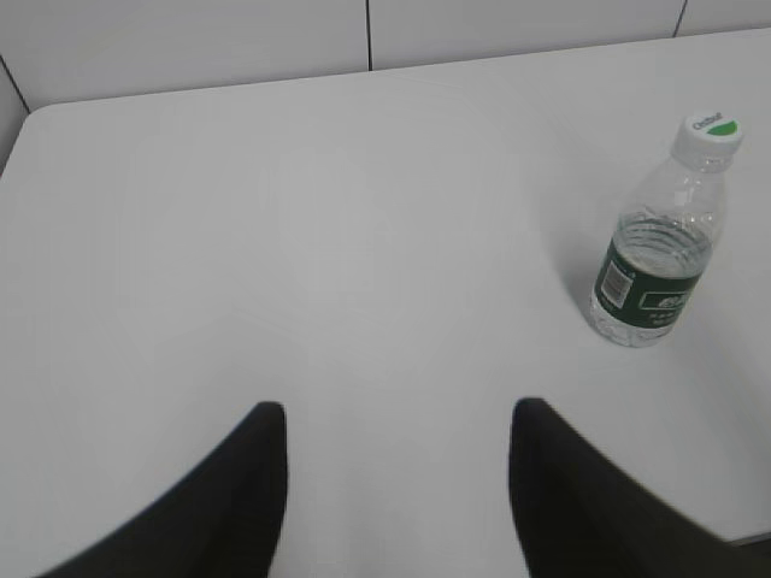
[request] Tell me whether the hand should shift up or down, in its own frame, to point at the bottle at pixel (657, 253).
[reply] Down.
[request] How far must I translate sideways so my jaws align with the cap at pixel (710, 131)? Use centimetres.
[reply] 17.9 centimeters right.
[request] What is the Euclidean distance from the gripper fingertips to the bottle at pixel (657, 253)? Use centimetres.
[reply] About 29.9 centimeters.
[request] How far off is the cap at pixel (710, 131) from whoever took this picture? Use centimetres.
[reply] About 33.7 centimeters.
